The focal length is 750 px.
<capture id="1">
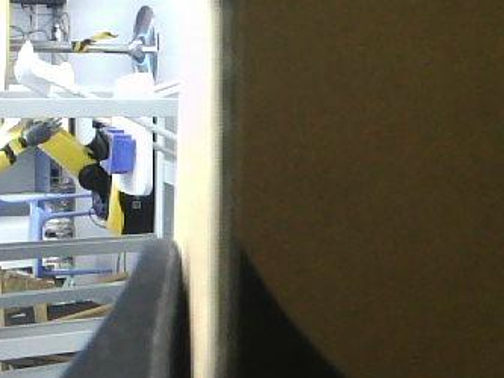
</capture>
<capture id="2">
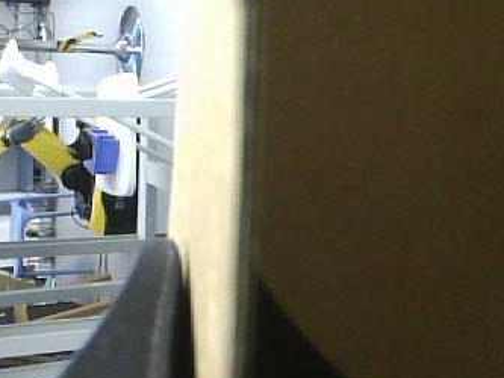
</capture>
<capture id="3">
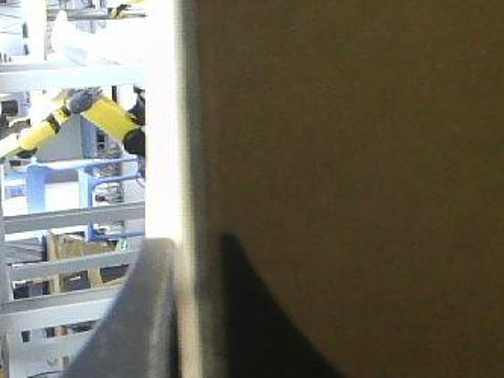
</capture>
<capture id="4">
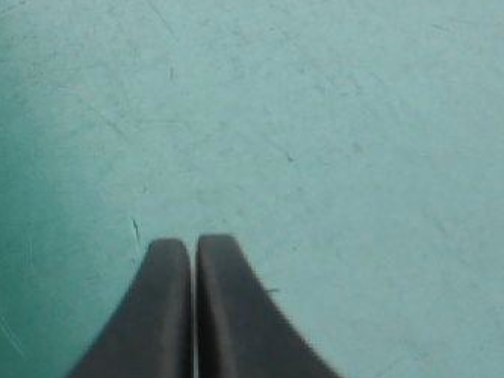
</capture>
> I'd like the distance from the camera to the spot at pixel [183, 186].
0.3 m
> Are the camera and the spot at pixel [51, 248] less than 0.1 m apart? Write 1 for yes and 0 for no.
0
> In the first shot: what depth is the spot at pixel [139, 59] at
4.2 m
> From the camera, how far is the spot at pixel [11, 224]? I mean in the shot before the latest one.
2.7 m
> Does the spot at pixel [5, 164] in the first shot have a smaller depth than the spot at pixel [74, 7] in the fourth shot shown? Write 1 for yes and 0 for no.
0
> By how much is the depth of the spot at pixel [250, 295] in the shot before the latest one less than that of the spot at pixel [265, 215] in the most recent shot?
0.2 m
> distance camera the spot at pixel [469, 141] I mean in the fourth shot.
0.3 m
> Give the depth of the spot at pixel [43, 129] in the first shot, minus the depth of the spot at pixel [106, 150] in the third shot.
-1.7 m
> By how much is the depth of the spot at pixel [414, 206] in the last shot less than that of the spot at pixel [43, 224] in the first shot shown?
4.5 m
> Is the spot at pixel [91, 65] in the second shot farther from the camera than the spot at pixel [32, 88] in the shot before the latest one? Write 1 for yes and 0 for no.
1
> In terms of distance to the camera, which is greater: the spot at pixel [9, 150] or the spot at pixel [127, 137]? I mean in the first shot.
the spot at pixel [9, 150]
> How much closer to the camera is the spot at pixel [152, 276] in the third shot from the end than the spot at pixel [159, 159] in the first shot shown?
2.6 m
